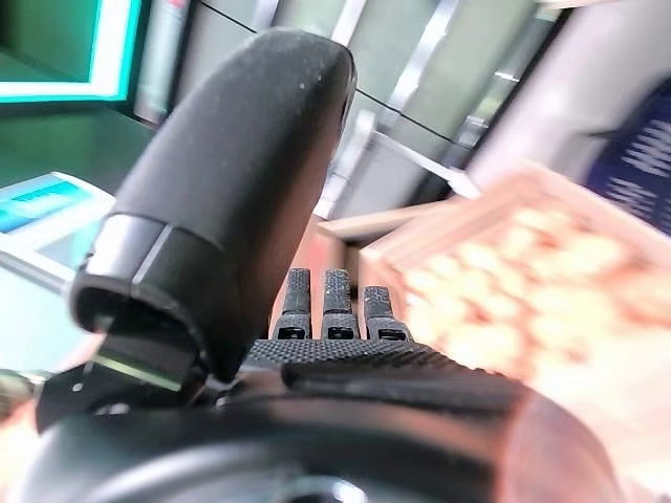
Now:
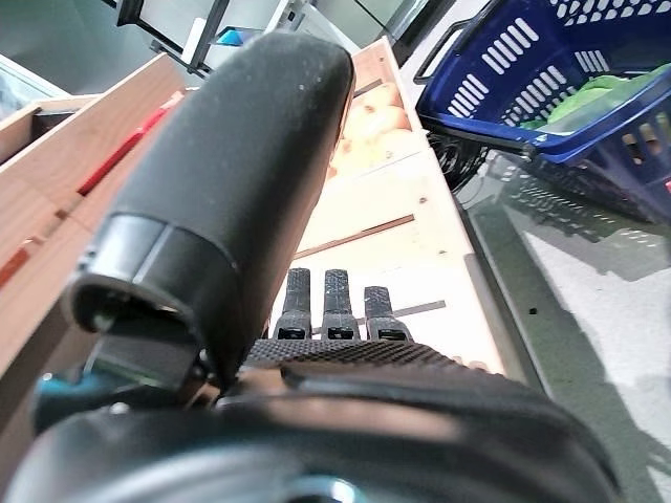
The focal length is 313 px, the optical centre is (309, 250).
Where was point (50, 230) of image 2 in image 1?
hidden
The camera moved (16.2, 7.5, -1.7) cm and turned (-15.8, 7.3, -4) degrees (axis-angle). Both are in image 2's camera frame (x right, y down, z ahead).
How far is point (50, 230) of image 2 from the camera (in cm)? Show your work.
Same point in image 1: hidden, so can't triangulate
Depth ≈ 24.6 cm
